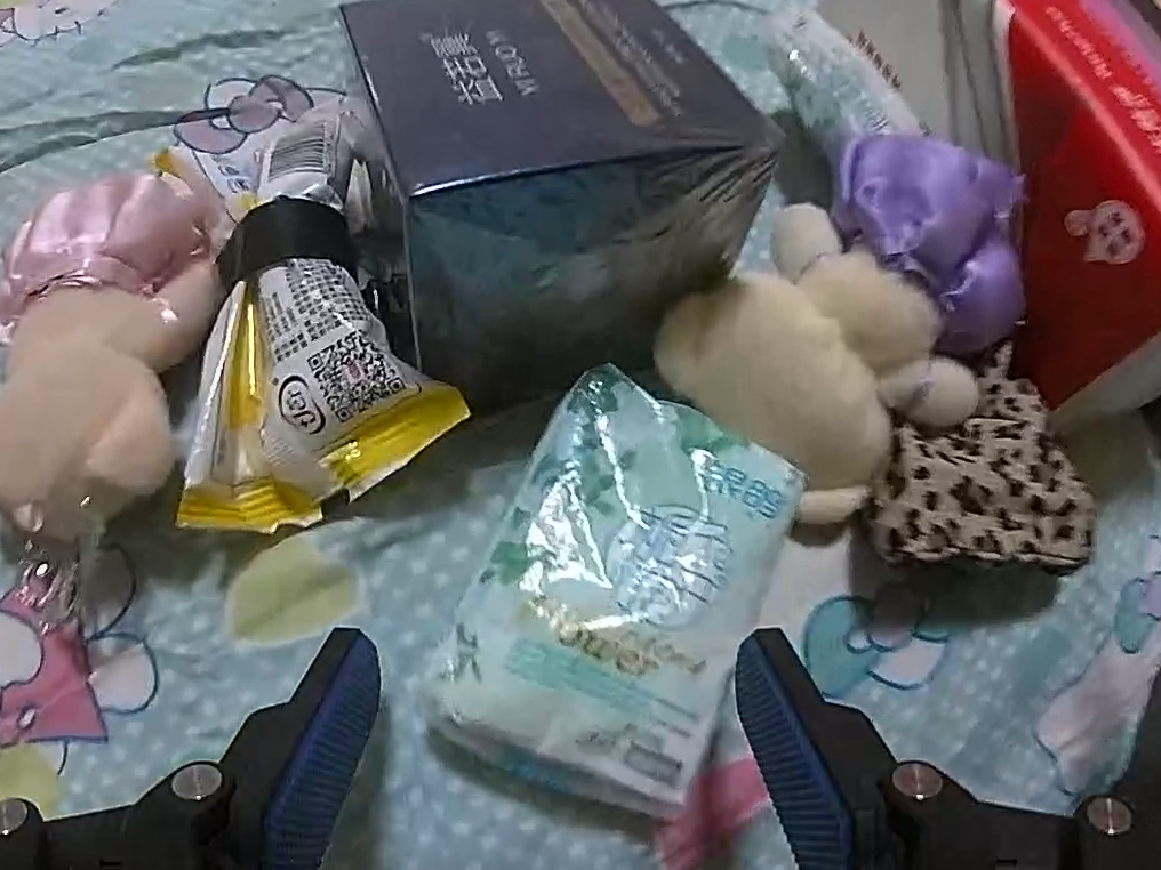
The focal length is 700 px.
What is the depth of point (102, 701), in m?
0.122
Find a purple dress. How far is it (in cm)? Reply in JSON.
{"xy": [933, 218], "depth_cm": 13.7}
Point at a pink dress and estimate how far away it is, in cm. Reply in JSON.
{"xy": [106, 238], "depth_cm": 13.2}
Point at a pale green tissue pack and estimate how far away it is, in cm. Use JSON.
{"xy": [629, 577], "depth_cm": 12.6}
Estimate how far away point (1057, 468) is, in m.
0.143
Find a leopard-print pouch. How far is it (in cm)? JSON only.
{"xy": [983, 485], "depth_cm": 14.0}
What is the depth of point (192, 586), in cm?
13.4
